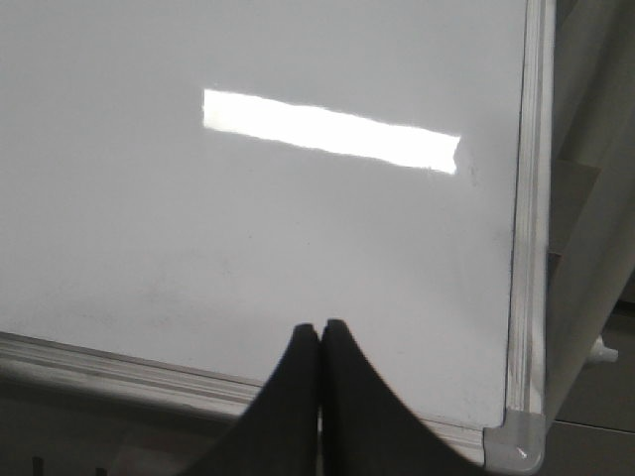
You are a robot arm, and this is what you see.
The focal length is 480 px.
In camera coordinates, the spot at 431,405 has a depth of 24.2 cm.
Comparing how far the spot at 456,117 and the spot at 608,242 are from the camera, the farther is the spot at 456,117.
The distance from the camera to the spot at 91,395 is 22.4 cm.
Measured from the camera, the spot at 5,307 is 23.4 cm away.
